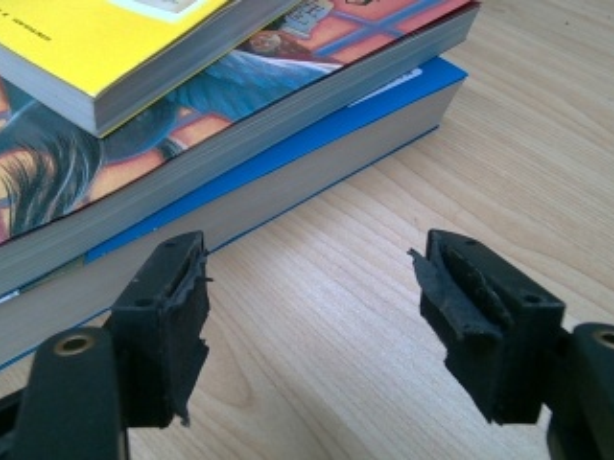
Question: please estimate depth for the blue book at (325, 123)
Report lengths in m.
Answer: 0.164

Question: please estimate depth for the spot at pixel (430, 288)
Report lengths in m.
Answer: 0.091

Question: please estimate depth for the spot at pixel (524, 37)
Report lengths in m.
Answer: 0.278

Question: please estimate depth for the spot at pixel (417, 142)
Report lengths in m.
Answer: 0.213

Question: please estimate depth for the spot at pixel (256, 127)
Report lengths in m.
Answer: 0.140

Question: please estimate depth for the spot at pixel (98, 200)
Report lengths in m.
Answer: 0.114

